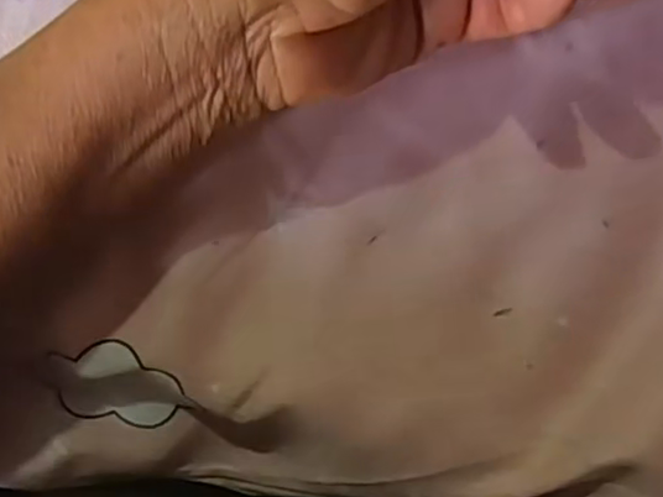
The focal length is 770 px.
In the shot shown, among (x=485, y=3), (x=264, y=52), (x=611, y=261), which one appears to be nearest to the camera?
(x=264, y=52)

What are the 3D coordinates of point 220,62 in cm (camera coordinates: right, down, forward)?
(-2.9, -4.9, 20.3)

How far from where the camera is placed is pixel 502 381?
25.5 centimetres

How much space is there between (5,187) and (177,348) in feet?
0.272

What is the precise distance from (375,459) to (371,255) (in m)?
0.068

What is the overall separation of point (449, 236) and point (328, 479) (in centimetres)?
9.6

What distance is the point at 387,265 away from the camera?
0.840 ft

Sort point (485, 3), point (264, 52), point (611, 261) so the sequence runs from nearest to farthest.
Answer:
1. point (264, 52)
2. point (485, 3)
3. point (611, 261)

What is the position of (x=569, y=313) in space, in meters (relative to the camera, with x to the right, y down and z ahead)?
(0.074, 0.021, 0.259)

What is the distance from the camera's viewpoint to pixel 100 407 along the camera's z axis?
0.904 feet

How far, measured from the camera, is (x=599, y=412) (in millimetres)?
252

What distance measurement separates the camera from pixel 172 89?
203mm

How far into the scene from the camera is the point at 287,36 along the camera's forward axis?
20.3 centimetres

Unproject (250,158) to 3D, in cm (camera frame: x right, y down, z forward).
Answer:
(-2.7, -3.0, 25.4)

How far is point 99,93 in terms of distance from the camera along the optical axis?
0.645 ft

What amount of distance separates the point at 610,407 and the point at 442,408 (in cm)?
5.0

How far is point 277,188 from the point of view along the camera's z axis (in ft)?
0.848

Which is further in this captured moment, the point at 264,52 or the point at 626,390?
the point at 626,390

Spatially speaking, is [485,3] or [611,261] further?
[611,261]

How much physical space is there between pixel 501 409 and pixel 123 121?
14.8cm

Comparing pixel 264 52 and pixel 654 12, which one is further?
pixel 654 12

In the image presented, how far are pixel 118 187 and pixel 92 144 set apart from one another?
0.018 meters

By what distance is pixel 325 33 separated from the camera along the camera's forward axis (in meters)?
0.205
